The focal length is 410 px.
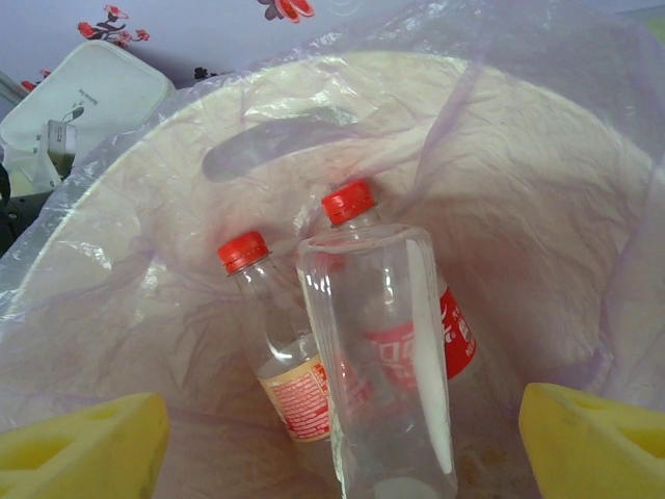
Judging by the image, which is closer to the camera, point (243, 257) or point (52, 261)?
point (52, 261)

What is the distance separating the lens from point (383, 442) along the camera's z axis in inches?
7.34

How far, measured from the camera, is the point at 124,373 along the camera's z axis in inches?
8.86

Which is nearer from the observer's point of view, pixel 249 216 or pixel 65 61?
pixel 249 216

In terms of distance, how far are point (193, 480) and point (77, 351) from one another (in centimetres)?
11.3

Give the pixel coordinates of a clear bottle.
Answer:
(384, 353)

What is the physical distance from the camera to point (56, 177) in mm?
400

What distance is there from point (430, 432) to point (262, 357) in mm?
110

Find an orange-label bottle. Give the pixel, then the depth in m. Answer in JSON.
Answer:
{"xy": [296, 389], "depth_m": 0.234}

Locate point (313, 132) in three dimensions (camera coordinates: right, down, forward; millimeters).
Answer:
(-11, -60, 207)

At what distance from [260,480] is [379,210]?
0.221 meters

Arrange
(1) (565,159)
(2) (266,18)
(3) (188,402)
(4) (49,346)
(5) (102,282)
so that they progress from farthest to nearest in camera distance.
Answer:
1. (2) (266,18)
2. (3) (188,402)
3. (5) (102,282)
4. (4) (49,346)
5. (1) (565,159)

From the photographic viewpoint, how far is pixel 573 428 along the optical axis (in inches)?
2.83

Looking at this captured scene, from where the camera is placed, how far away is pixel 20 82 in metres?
0.771

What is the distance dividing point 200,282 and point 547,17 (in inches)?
8.90

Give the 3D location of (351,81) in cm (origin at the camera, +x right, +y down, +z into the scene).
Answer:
(0.7, -7.5, 18.0)

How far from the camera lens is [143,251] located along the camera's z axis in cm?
22.2

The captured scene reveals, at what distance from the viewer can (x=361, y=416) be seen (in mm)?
183

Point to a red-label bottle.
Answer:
[452, 338]

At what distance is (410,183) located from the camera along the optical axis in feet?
0.746
